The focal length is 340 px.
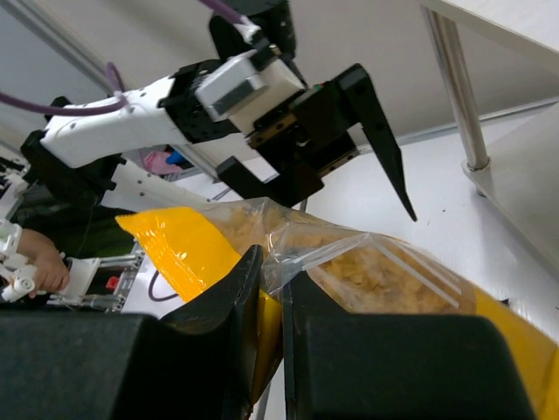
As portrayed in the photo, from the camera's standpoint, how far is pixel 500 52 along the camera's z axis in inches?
21.14

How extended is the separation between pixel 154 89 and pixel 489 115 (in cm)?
56.6

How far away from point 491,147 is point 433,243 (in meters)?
0.162

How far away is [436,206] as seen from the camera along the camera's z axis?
0.561 m

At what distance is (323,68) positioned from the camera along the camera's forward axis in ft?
2.055

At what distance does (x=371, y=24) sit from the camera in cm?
53.8

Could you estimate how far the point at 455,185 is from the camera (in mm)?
561

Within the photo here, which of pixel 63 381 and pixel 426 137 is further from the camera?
pixel 426 137

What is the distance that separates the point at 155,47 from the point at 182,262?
25.41 inches

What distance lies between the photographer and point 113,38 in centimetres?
65.8

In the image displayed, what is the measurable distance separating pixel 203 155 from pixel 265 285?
2.772ft

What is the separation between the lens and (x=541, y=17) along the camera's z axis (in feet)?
0.645

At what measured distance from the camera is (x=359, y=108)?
10.01 inches

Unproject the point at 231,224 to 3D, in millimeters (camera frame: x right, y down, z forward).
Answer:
(-27, 8, 169)

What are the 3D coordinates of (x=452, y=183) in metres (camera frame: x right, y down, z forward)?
(0.276, -0.040, 0.567)

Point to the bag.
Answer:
[384, 272]

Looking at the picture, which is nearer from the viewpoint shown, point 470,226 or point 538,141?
point 538,141

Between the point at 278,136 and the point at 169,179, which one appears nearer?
the point at 278,136
